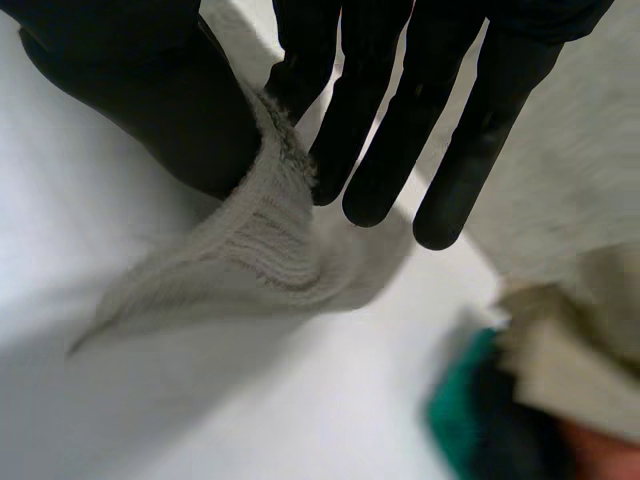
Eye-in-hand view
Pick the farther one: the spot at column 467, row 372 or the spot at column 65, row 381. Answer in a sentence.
Of the spot at column 467, row 372 and the spot at column 65, row 381, the one with the larger depth is the spot at column 467, row 372.
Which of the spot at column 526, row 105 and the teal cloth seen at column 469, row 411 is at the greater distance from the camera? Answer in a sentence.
Of the spot at column 526, row 105 and the teal cloth seen at column 469, row 411, the one sitting further away is the spot at column 526, row 105.
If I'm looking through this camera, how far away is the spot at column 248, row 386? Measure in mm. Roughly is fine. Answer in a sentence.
The distance between the lens and the spot at column 248, row 386 is 207 millimeters.
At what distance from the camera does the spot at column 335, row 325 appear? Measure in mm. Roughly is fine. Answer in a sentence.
Judging by eye, the spot at column 335, row 325 is 281 millimeters from the camera.
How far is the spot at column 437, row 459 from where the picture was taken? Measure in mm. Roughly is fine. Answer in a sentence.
The distance from the camera to the spot at column 437, row 459 is 272 millimeters.
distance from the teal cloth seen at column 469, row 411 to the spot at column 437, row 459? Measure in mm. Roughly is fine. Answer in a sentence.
As the crow flies, the teal cloth seen at column 469, row 411 to the spot at column 437, row 459 is 43 millimeters.
